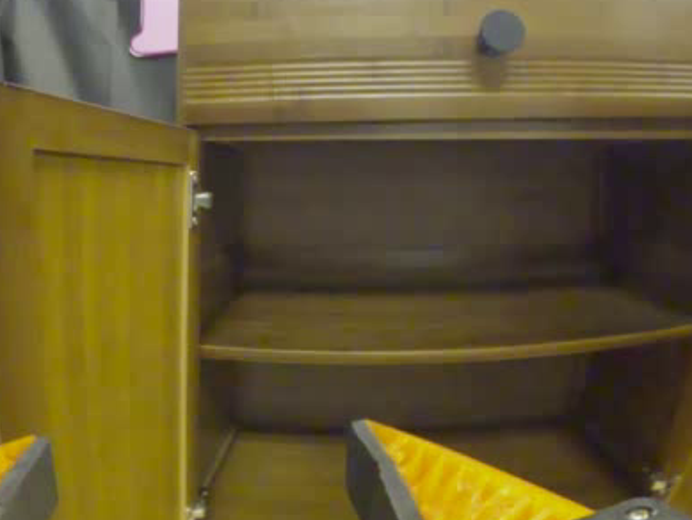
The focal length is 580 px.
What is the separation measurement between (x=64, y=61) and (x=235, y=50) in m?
0.996

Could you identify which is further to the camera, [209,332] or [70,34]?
[70,34]

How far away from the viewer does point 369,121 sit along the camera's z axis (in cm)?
48.2

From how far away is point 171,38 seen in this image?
47.63 inches

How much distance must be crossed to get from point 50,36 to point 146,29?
26.4 centimetres

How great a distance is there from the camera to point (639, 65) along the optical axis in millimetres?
475

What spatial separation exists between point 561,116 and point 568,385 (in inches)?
22.44

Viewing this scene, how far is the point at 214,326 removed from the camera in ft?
1.936

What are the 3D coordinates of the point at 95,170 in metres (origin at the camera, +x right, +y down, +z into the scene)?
(-0.149, -0.059, 0.312)

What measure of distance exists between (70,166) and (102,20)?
3.893 feet

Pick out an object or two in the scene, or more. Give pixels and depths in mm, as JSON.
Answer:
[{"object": "dark round knob", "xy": [502, 31], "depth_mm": 437}]

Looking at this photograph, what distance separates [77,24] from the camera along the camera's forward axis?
1.190m

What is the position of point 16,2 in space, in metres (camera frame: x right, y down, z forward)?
(-0.844, -0.760, 1.163)

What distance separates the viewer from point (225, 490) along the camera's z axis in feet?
2.145

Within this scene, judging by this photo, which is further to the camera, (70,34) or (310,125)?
(70,34)

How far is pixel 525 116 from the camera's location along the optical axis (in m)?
0.479

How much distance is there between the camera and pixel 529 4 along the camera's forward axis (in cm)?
46.6
